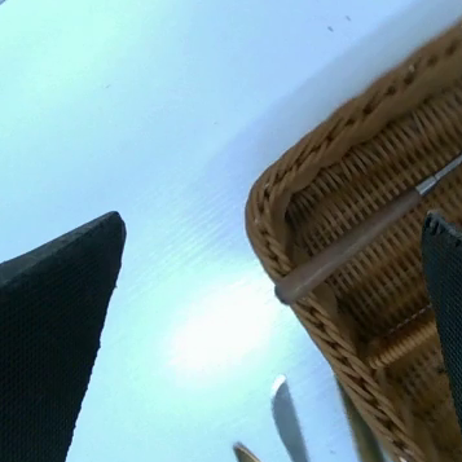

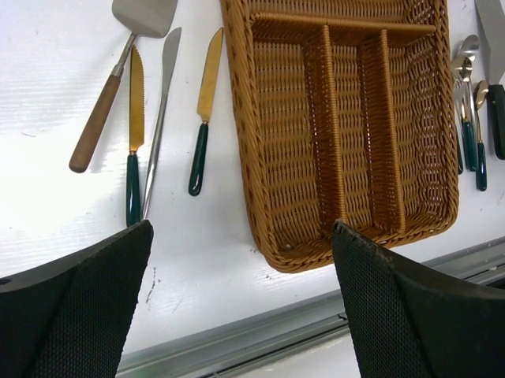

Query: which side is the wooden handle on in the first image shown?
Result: right
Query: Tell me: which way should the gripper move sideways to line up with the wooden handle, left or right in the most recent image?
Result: left
